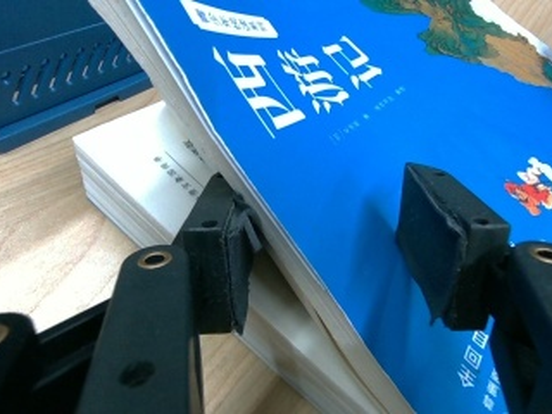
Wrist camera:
ok so the blue book at x=454, y=111 and the point at x=328, y=269, which one is further away from the camera in this shot
Answer:
the blue book at x=454, y=111
3.2 inches — is the white-edged book at x=133, y=163 closer than that to the camera?
Answer:
no
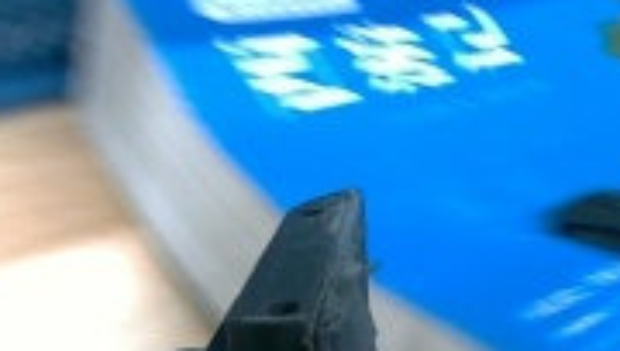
ok so the book at x=425, y=101 and the point at x=556, y=5, which one is further away from the camera in this shot
Answer:
the point at x=556, y=5
3 inches — is the point at x=404, y=338 closer than that to the camera?
Answer:
no
